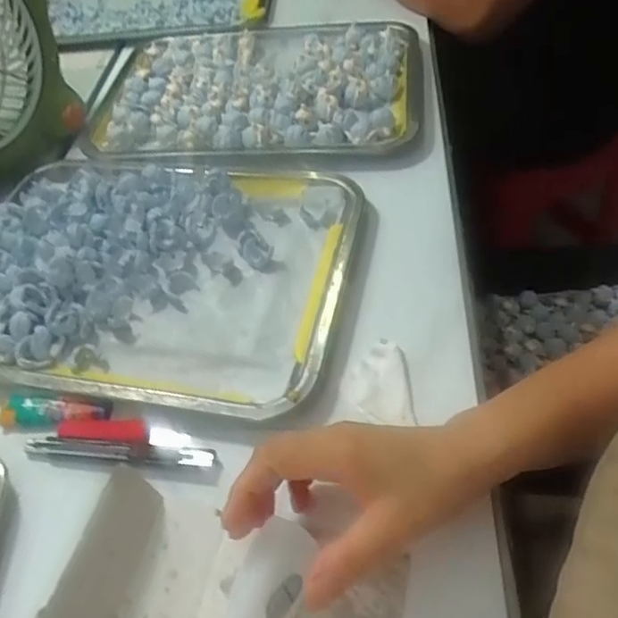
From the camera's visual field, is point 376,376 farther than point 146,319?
No

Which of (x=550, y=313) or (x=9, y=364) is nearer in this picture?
(x=9, y=364)

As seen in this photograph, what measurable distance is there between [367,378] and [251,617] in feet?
0.582

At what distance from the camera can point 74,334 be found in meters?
0.480

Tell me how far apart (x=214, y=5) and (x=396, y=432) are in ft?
2.415

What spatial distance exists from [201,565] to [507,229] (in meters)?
1.140

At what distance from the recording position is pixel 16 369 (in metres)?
0.459

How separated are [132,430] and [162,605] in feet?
0.382

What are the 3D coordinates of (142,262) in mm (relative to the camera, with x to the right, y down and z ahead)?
(-141, -40, 520)

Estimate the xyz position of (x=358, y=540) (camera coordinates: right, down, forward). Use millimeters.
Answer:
(24, 113, 299)

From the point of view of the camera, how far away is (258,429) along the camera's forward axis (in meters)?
0.414

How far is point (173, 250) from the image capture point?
533 mm

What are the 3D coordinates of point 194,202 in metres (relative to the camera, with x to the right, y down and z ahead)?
(-0.104, -0.097, 0.559)

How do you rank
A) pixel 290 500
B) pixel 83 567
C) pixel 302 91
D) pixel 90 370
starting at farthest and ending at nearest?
1. pixel 302 91
2. pixel 90 370
3. pixel 290 500
4. pixel 83 567

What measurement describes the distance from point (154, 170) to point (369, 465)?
394mm

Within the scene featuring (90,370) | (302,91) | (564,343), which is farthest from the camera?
(564,343)

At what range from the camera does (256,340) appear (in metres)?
0.472

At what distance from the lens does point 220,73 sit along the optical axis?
2.294 ft

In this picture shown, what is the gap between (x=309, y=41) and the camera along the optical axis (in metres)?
0.711

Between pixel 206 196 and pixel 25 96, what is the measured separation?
0.190 meters

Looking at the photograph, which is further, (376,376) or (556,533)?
(556,533)

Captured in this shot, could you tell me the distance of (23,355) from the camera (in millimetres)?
464

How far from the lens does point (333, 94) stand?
629mm
